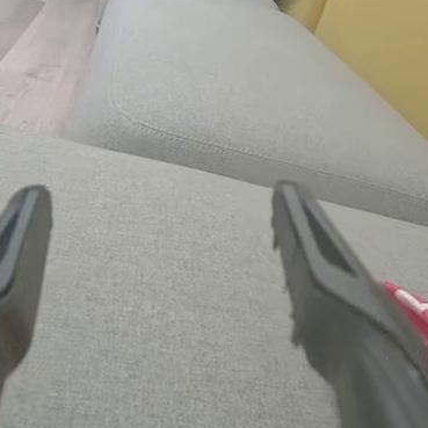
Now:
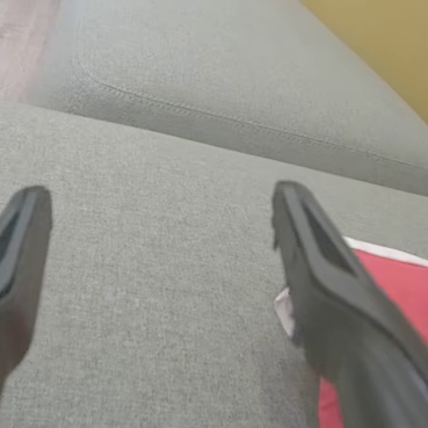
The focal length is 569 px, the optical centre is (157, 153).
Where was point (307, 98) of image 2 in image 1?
[330, 136]
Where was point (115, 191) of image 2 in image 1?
[151, 219]
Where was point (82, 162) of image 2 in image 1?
[121, 193]
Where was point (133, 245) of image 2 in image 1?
[169, 266]
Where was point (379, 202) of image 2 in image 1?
[397, 234]
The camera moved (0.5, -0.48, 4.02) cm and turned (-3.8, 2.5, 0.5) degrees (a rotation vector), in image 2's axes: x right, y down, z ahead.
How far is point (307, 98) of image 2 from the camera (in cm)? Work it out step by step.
In image 1: (330, 136)
Lens distortion: small
Corrected for the turn = (330, 136) rotated by (3.8, -2.5, -0.5) degrees = (304, 97)
Parallax in x = 304 - 307 = -3 px, too small to triangulate
Depth by eye ≈ 71.6 cm
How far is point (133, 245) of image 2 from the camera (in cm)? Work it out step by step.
In image 1: (169, 266)
Lens distortion: small
Corrected for the turn = (169, 266) rotated by (3.8, -2.5, -0.5) degrees = (145, 227)
Parallax in y = 227 - 245 = -18 px
Pixels from centre = 227 - 153 = 74 px
Depth = (focal length · move down - pixels from centre · move ahead) / parallax = (569 · (-0.48) - 74 · 4.02) / (-18) = (-273.12 - 297.48) / (-18) = -570.6 / (-18) = 31.7 cm
